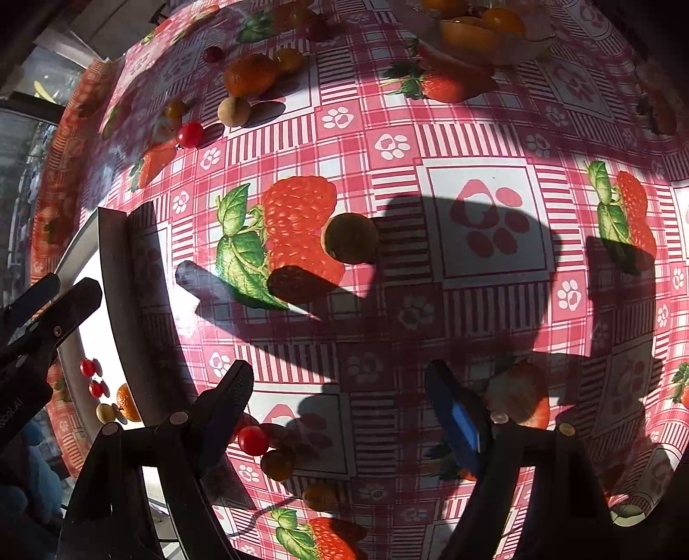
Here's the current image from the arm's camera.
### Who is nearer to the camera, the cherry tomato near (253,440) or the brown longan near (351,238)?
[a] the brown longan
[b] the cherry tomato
[a] the brown longan

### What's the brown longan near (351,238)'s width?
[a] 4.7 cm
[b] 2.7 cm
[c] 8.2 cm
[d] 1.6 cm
[b] 2.7 cm

